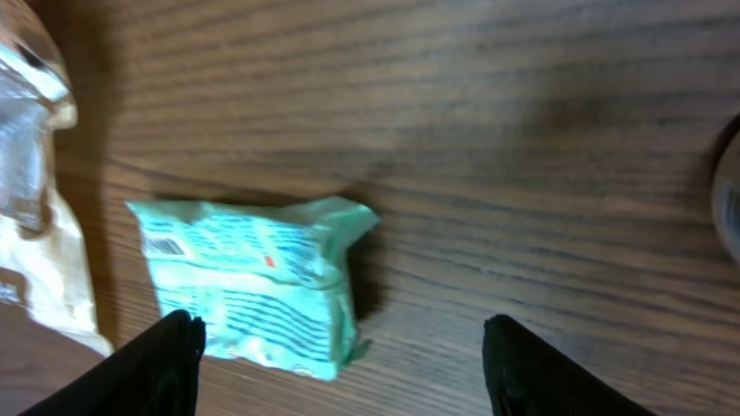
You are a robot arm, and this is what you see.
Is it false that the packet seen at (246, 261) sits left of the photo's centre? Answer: No.
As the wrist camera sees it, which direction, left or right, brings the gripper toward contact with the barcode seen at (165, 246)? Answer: Left.
